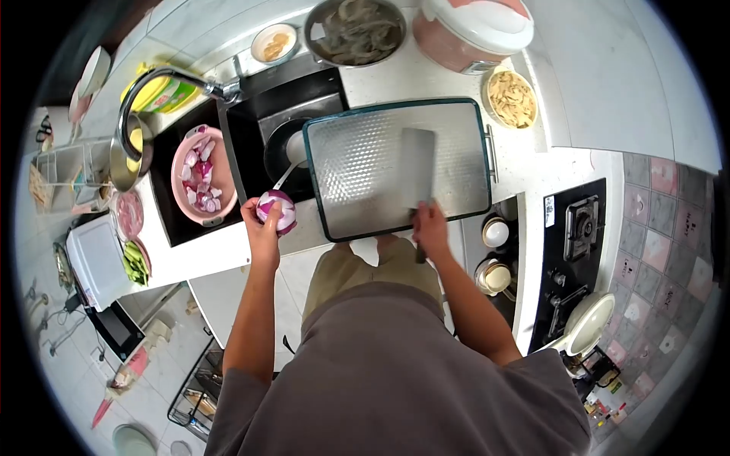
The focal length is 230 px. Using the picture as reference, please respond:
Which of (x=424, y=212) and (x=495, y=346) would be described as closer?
(x=495, y=346)

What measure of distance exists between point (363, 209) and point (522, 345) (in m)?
0.87

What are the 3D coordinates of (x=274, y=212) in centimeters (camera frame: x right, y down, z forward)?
(-16.9, -2.9, 37.8)

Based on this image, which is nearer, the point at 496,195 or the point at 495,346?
the point at 495,346

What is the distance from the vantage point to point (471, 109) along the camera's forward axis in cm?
47.2

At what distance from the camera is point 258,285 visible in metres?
0.36

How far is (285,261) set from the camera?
139.5cm

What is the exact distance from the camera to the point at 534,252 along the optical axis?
61.7 centimetres

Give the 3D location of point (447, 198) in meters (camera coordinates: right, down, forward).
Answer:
(0.175, -0.072, 0.525)

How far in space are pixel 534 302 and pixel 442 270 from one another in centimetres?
55.2

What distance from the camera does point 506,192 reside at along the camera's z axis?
1.820ft

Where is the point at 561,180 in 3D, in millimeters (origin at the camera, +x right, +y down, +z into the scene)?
(611, -158, 559)

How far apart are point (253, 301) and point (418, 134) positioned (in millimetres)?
457

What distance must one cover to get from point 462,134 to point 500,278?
1021 millimetres

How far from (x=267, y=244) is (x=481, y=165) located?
50.5 centimetres

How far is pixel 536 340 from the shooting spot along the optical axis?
3.365 ft

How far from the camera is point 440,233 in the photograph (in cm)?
46.9

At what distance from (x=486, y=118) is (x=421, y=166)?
0.24 meters

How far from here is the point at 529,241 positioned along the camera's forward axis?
60.7 cm

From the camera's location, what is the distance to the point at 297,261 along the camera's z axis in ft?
4.59
